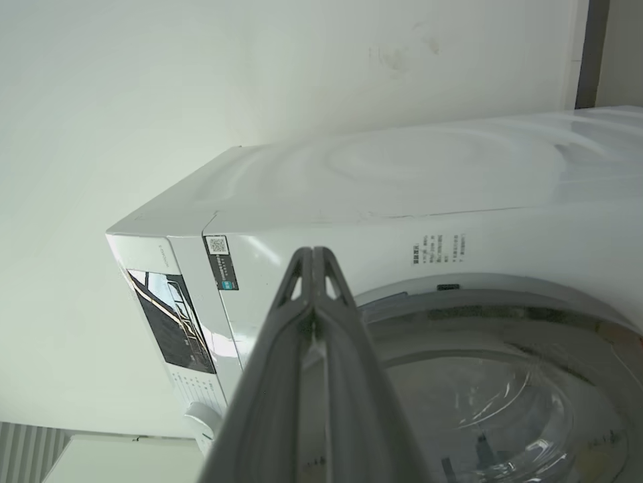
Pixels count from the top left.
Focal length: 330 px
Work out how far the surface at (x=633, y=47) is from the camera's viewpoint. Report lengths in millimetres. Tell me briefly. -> Maybe 650 mm.
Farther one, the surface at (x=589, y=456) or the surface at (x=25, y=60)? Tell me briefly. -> The surface at (x=25, y=60), by depth.
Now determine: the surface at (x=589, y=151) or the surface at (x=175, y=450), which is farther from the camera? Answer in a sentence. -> The surface at (x=175, y=450) lies farther out.
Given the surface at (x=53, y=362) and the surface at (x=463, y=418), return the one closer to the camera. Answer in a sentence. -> I'd say the surface at (x=463, y=418).
